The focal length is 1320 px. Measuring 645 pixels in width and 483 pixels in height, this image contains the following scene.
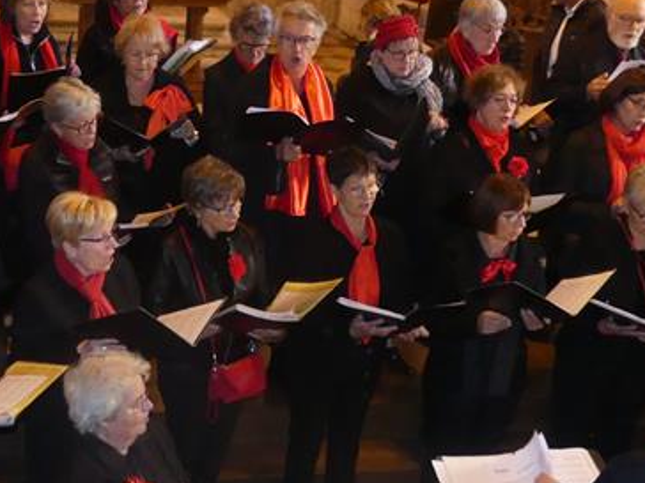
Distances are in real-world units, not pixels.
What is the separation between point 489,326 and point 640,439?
195cm

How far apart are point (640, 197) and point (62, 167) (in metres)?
2.14

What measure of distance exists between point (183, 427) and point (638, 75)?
95.9 inches

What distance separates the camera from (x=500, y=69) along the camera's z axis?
539cm

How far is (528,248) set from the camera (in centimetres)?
491

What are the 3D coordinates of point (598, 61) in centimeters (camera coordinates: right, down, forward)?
(138, -91, 677)

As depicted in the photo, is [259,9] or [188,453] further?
[259,9]

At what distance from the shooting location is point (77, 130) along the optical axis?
15.8 feet

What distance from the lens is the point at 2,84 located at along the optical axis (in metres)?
6.03

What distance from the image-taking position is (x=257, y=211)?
5.76 meters

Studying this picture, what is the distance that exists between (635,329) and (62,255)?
7.04ft

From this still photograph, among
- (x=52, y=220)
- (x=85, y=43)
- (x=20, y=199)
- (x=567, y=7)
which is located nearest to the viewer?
(x=52, y=220)

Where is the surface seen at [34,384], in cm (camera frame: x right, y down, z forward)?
(-82, 41, 372)

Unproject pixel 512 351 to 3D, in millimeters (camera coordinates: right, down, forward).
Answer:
(688, 398, 4905)

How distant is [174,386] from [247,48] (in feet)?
6.15

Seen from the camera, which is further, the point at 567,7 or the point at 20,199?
the point at 567,7

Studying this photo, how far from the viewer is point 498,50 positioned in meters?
6.94

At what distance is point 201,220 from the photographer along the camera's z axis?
445cm

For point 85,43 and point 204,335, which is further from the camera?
point 85,43

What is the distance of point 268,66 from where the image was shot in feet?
19.3

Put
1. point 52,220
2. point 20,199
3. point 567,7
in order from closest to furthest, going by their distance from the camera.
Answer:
point 52,220 < point 20,199 < point 567,7

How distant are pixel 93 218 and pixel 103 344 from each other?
1.26ft

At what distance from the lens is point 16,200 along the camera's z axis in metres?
5.47
